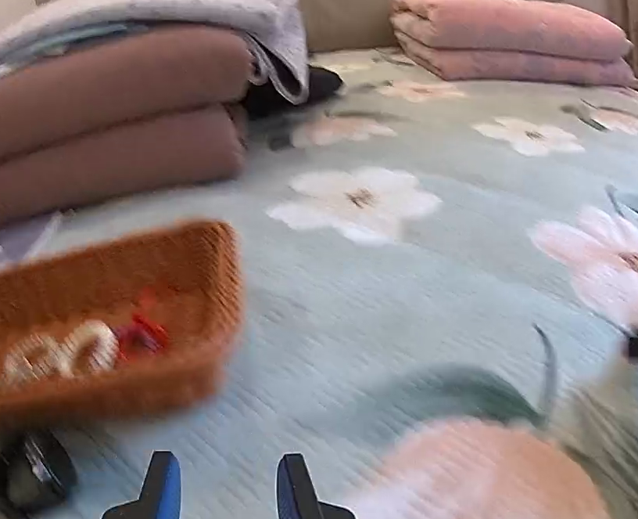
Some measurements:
### From where this photo was taken, how far away is the surface at (x=274, y=135)? Measure in inches. Round it. Number only.
33

### I'd like to know which is nearer the camera: the surface at (x=496, y=361) or the surface at (x=489, y=450).
surface at (x=489, y=450)

### From the camera's point of view, is the surface at (x=117, y=448) more than 17 inches away?
No.

